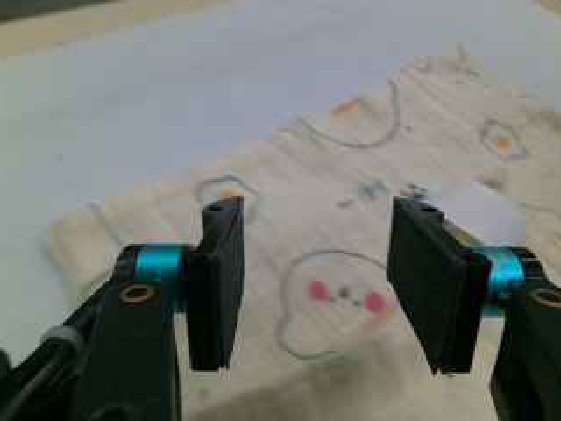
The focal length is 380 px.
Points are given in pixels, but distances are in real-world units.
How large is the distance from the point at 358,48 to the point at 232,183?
0.16 meters

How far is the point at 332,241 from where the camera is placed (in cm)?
17.2

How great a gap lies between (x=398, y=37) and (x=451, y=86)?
2.47 inches

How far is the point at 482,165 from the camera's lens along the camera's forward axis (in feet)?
0.71

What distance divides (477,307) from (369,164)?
0.461 ft

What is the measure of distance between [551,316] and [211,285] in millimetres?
59

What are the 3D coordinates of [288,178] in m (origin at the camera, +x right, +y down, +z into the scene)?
(0.004, -0.016, 0.191)

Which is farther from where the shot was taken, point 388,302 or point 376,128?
point 376,128

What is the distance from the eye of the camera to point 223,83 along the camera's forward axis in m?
0.23

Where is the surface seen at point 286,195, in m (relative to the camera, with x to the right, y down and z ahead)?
(0.003, -0.007, 0.184)

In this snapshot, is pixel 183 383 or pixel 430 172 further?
pixel 430 172

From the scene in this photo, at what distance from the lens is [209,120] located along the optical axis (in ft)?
0.68

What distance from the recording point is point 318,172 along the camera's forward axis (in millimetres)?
196

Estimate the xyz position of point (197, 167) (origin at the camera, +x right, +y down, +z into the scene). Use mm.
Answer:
(-41, -21, 188)

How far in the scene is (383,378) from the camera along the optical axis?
13.9 centimetres

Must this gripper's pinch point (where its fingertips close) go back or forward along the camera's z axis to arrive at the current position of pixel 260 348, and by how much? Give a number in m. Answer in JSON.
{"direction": "forward", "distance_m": 0.026}

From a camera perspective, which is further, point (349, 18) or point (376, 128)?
point (349, 18)

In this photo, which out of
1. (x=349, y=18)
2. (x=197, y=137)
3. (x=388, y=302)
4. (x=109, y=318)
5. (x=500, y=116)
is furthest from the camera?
(x=349, y=18)

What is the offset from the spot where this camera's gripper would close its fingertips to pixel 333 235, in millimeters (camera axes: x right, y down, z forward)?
(15, 4, 60)

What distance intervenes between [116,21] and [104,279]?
193 millimetres

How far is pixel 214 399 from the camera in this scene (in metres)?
0.13

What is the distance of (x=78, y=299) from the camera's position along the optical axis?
0.14m

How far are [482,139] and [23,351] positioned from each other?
0.822 ft

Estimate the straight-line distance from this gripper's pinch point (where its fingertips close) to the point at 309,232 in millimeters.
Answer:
60

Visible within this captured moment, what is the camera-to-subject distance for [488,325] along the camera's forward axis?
0.15m

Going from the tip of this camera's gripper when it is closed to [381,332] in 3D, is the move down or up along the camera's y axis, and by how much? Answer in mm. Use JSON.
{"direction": "down", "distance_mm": 40}

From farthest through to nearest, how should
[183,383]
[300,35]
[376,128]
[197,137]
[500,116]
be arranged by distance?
1. [300,35]
2. [500,116]
3. [376,128]
4. [197,137]
5. [183,383]
